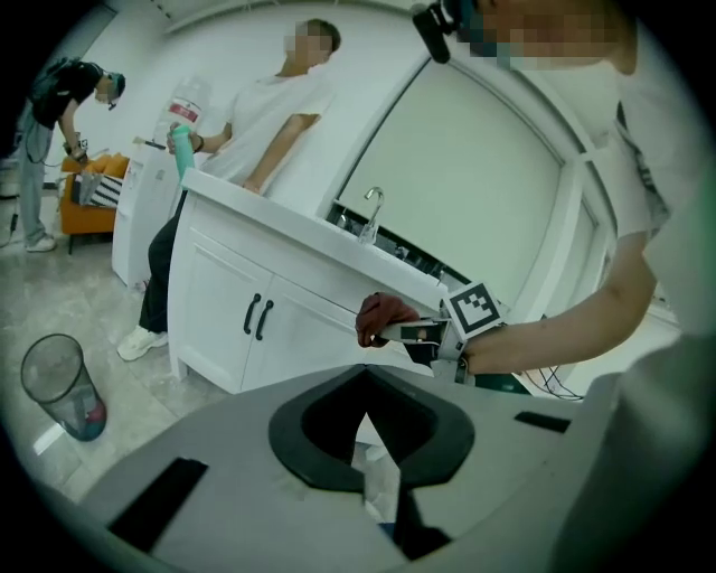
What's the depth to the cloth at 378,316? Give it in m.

About 0.26 meters.

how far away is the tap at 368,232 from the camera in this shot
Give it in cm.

About 71 centimeters.

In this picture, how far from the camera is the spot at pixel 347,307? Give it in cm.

About 38 centimeters.

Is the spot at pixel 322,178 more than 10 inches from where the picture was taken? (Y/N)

Y.

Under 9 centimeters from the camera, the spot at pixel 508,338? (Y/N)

N.

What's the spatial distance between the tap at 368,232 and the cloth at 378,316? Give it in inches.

About 21 inches.

